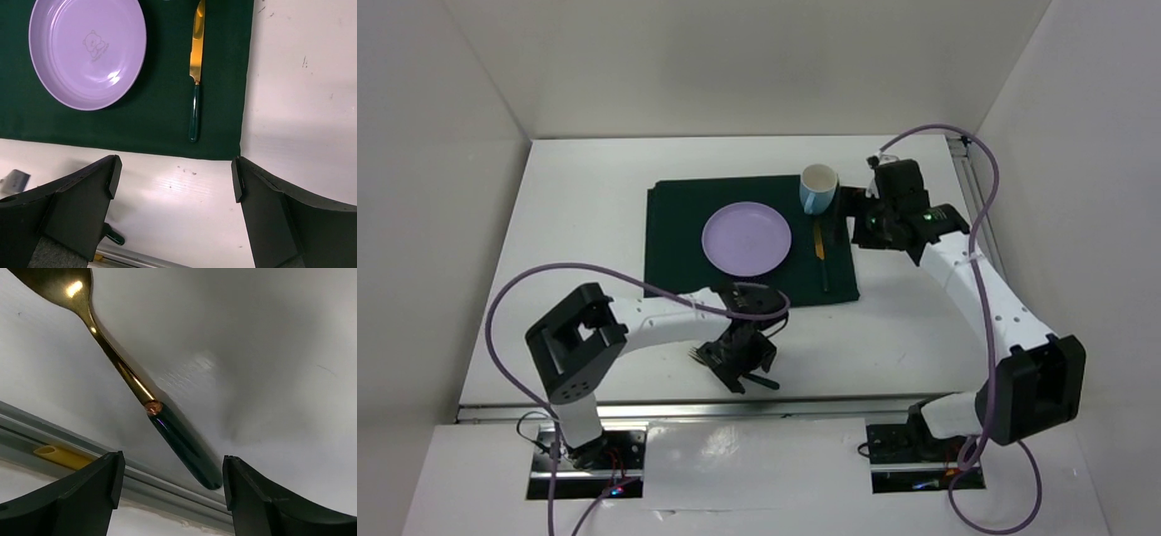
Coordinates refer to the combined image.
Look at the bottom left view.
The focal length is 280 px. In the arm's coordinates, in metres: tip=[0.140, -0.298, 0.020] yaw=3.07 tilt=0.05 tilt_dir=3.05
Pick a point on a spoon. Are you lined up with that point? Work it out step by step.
Spoon: pixel (133, 382)
Spot straight below the gripper: (170, 453)
Offset right in the picture ≈ -0.014 m
Offset up in the picture ≈ 0.047 m
Picture right, in the arm's axes = (cos(yaw), sin(yaw)) = (cos(3.07), sin(3.07)) = (-0.997, 0.072)
Picture up, in the arm's axes = (-sin(yaw), cos(yaw)) = (-0.072, -0.997)
Move = offset right * picture right + offset up * picture up = -0.014 * (-0.997, 0.072) + 0.047 * (-0.072, -0.997) = (0.011, -0.048) m
New position = tip + move = (0.140, -0.298) + (0.011, -0.048) = (0.151, -0.346) m
Distance to move = sqrt(0.011^2 + (-0.048)^2) = 0.049 m
Lined up (within 0.02 m)? 0.049 >= 0.02, so no
